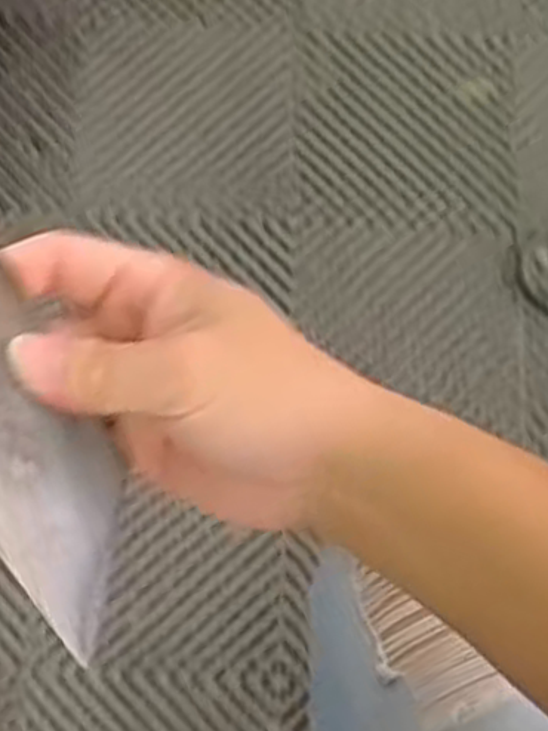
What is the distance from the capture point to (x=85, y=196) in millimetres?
941

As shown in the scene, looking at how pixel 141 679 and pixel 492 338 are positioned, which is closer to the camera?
pixel 141 679

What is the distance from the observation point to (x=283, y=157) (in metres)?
0.96

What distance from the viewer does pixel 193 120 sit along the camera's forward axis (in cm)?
96.7

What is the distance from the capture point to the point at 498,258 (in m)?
0.94

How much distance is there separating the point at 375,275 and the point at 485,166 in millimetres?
147

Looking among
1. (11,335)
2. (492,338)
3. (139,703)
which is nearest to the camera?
(11,335)

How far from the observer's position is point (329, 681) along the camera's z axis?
21.21 inches

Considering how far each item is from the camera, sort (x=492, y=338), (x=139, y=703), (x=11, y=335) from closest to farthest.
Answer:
(x=11, y=335) < (x=139, y=703) < (x=492, y=338)

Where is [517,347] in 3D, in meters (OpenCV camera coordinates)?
(0.210, -0.014, 0.909)

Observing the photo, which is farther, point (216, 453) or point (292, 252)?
point (292, 252)

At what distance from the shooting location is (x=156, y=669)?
0.80 metres

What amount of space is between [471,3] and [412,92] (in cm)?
10.7

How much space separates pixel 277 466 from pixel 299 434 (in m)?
0.01

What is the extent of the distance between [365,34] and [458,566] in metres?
0.77

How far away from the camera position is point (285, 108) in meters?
0.98

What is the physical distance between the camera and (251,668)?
799 millimetres

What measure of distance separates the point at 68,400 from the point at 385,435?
0.306ft

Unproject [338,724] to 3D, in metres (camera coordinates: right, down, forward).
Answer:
(0.035, 0.191, 0.532)

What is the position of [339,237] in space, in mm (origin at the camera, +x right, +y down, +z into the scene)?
(58, -111, 940)

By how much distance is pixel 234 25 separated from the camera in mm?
1006

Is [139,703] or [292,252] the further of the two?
[292,252]

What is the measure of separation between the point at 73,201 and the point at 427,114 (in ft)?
1.09
